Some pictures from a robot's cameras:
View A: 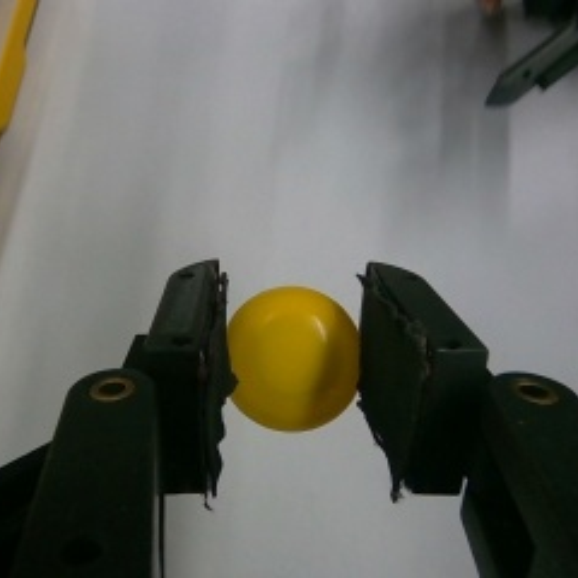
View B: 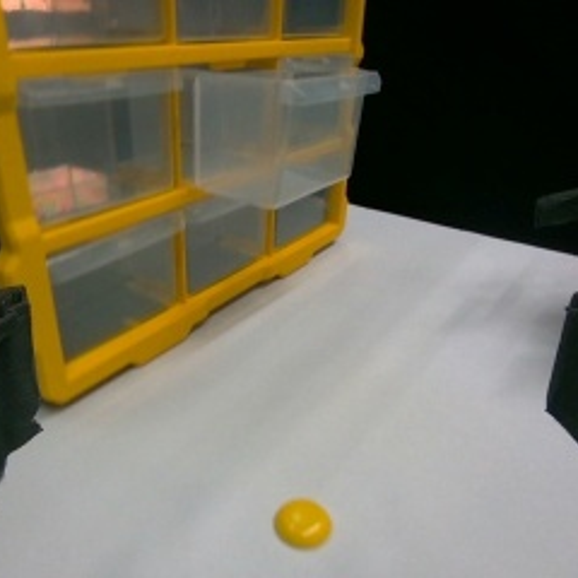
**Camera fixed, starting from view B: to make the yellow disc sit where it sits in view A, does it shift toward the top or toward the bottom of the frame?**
Toward the top.

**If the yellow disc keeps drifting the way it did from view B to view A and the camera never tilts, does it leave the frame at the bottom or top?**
Top.

